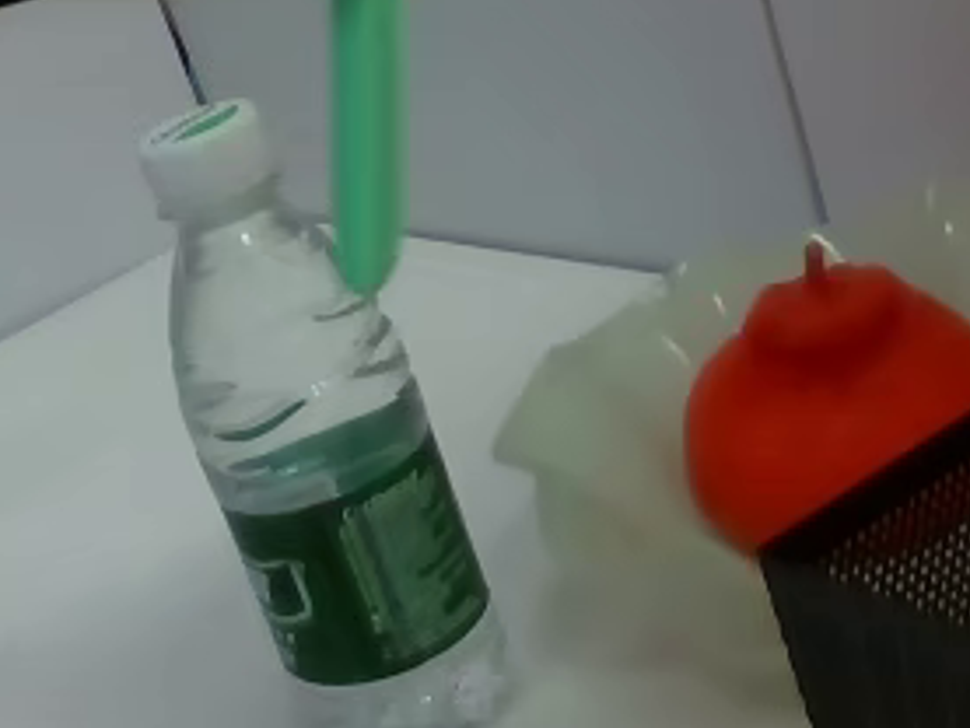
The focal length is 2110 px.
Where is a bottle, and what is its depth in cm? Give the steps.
Location: (299, 400)
Edges: (204, 471), (414, 393)
Size in the image = √((414 − 204)² + (471 − 393)²) = 224 px
True size ≈ 5.7 cm
Distance = focal length × true size ÷ size in the image = 2110 × 5.7 ÷ 224 = 53.7 cm
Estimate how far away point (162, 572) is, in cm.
71.9
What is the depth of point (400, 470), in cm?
53.1
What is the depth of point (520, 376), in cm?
76.6
